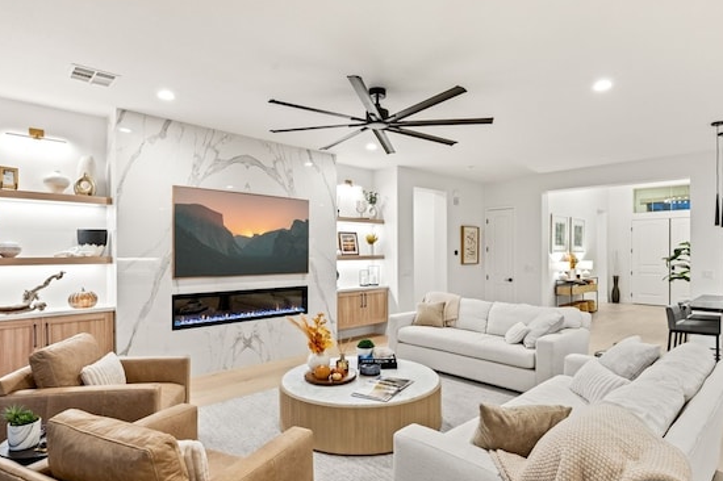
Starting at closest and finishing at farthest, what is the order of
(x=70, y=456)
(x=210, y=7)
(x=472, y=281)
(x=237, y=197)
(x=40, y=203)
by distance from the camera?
1. (x=70, y=456)
2. (x=210, y=7)
3. (x=40, y=203)
4. (x=237, y=197)
5. (x=472, y=281)

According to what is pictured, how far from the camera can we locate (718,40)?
2.82 metres

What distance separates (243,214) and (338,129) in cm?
161

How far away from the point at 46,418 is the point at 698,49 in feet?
16.0

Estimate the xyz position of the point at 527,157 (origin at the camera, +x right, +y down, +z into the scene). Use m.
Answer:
(2.50, -1.25, 6.37)

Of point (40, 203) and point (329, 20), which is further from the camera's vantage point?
point (40, 203)

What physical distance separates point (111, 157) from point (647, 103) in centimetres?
543

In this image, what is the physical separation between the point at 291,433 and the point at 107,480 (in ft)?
2.37

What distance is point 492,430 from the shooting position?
181cm

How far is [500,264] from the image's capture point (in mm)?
8468

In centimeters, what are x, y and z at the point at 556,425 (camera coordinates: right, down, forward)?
(80, 75, 172)

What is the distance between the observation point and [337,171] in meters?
6.89

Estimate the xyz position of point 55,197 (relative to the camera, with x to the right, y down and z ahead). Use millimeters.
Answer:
(-3005, -419, 4261)

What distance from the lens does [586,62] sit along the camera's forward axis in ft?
10.5

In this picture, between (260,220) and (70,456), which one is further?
(260,220)

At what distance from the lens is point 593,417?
1.55 metres

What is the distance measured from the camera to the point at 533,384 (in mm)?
4062

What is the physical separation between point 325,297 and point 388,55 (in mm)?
3839

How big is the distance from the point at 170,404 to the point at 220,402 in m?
1.21

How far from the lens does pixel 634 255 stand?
10.9m

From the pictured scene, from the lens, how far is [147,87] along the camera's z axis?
3.80 metres

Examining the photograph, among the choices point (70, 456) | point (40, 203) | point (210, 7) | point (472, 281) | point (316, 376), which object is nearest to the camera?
point (70, 456)

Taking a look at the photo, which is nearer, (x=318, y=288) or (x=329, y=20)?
(x=329, y=20)
